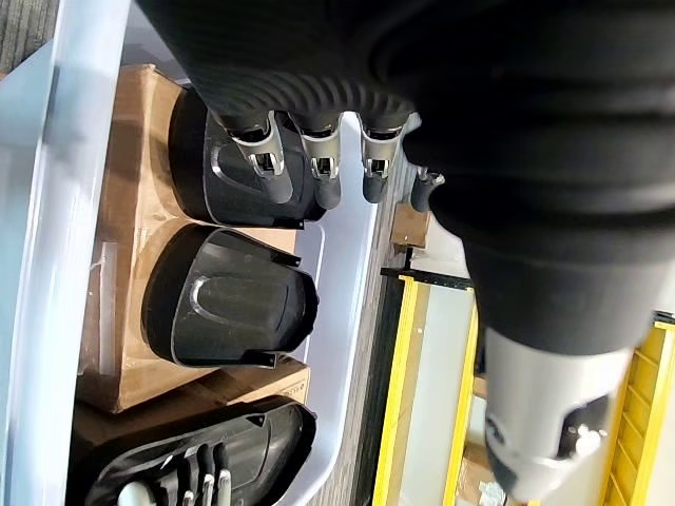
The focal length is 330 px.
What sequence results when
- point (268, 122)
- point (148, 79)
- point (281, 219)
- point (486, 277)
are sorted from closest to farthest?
point (486, 277) < point (268, 122) < point (148, 79) < point (281, 219)

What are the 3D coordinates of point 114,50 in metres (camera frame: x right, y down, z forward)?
(-0.106, -0.103, 0.153)

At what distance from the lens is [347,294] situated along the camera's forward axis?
0.506 metres

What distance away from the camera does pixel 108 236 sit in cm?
26.0

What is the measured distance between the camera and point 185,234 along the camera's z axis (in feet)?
0.912

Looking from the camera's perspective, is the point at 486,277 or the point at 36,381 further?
the point at 36,381

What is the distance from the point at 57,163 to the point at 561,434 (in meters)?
0.204

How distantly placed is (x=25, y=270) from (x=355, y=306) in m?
0.394

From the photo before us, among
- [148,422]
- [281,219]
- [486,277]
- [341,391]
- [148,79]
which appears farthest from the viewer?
[341,391]

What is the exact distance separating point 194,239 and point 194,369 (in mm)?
150

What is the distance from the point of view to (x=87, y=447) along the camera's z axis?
0.805ft

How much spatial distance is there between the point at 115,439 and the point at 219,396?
0.102 m

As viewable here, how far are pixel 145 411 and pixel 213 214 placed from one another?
18.5 cm

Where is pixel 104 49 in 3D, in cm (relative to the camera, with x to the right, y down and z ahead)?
(-10.8, -10.1, 14.9)

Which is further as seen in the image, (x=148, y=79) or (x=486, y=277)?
(x=148, y=79)

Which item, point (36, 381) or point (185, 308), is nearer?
point (36, 381)

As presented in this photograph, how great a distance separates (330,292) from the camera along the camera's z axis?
0.510 metres

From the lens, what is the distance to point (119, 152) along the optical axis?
25.2 cm

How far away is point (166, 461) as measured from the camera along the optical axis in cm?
27.8

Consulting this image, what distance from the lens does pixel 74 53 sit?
14.3cm

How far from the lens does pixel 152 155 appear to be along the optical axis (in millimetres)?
253

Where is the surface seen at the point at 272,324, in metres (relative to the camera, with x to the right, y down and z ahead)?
(-0.089, 0.065, 0.411)

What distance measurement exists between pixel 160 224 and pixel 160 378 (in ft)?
0.473
